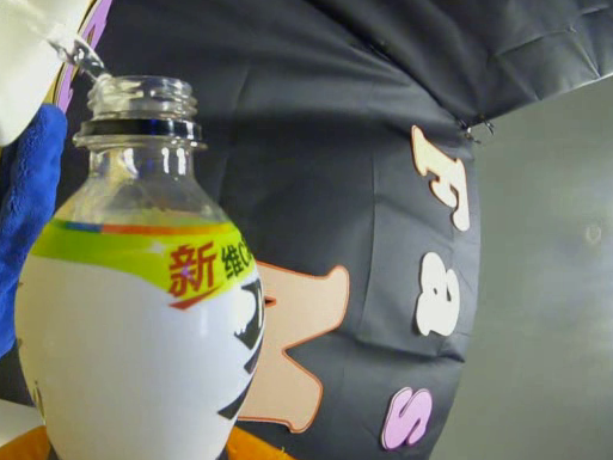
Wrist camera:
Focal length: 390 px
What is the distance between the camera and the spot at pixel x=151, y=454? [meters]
0.072 meters.
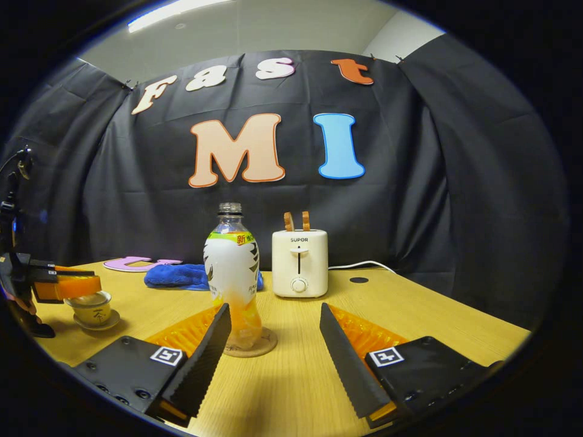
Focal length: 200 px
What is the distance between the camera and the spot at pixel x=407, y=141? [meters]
0.554 meters.
